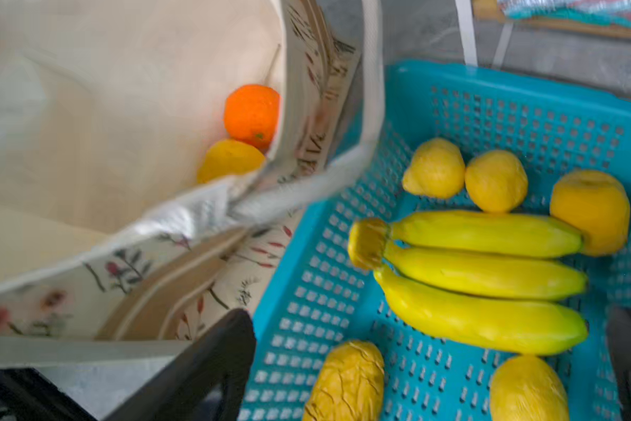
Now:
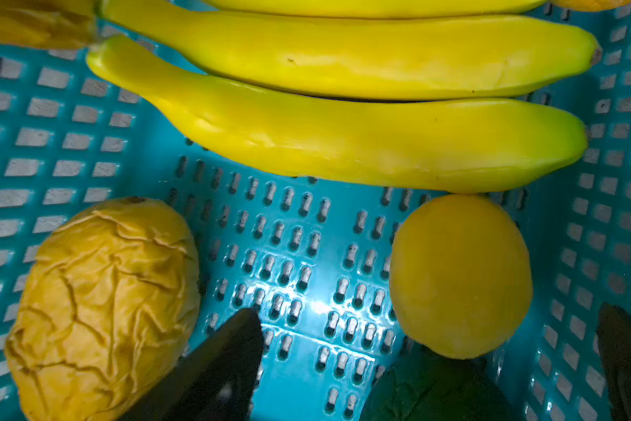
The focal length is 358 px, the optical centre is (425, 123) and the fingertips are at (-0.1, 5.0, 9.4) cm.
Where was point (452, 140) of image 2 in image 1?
[521, 323]
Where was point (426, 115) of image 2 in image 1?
[508, 307]
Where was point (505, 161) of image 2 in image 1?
[546, 334]
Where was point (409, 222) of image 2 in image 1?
[498, 374]
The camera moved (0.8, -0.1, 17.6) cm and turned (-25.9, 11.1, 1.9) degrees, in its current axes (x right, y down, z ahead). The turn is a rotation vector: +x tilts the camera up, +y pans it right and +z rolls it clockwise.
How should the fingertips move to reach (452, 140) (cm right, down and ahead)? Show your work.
Match in image 1: (521, 323)
Lens distortion: small
Without the rotation = (521, 323) rotated by (25.9, -11.1, -1.9) degrees = (444, 139)
Parallax in x = 444 - 452 = -8 px, too small to triangulate
Depth ≈ 12.3 cm
Right of the camera = (x - centre x) × depth / focal length = (452 - 425) × 12.3 / 358 = 0.9 cm
Down from the camera = (y - centre y) × depth / focal length = (140 - 123) × 12.3 / 358 = 0.6 cm
Offset = (right, down, depth) - fingertips = (0.9, 0.6, 12.3) - (-0.1, 5.0, 9.4) = (1.0, -4.4, 2.9) cm
Would the fingertips close on that exact spot? no
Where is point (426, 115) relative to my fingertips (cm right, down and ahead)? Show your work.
Match in image 1: (508, 307)
Lens distortion: small, but non-square pixels can throw off triangulation
Depth ≈ 12.6 cm
Right of the camera = (x - centre x) × depth / focal length = (426 - 425) × 12.6 / 358 = 0.0 cm
Down from the camera = (y - centre y) × depth / focal length = (115 - 123) × 12.6 / 358 = -0.3 cm
Offset = (right, down, depth) - fingertips = (0.0, -0.3, 12.6) - (-0.1, 5.0, 9.4) = (0.1, -5.3, 3.2) cm
Would the fingertips close on that exact spot? no
